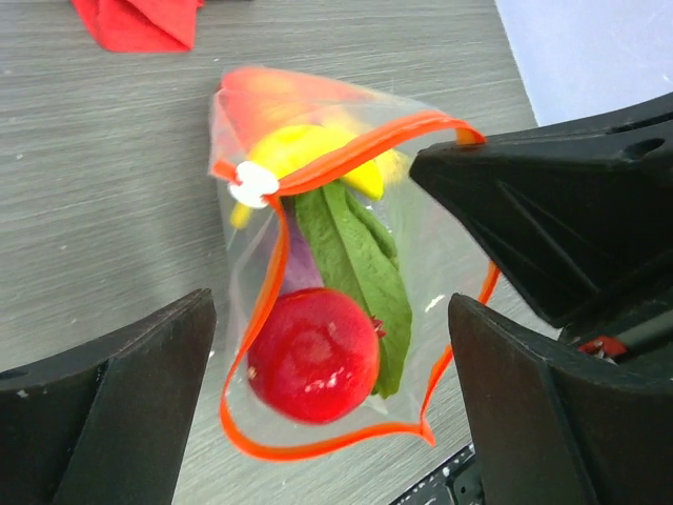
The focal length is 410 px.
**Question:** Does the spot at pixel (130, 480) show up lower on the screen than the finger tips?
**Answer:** Yes

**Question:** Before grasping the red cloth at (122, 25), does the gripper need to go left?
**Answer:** Yes

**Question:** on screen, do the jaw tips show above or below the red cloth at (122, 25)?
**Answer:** Below

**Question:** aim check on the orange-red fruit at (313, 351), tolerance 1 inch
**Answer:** No

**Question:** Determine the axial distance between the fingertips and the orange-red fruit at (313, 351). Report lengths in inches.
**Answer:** About 0.7 inches

